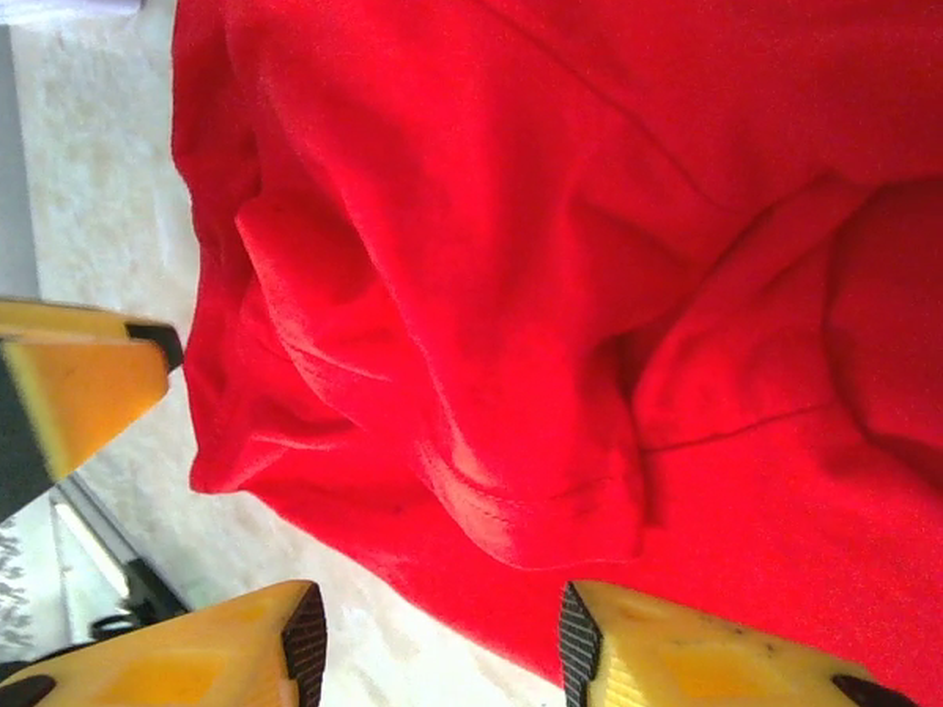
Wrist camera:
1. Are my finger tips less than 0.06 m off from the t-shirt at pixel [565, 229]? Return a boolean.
false
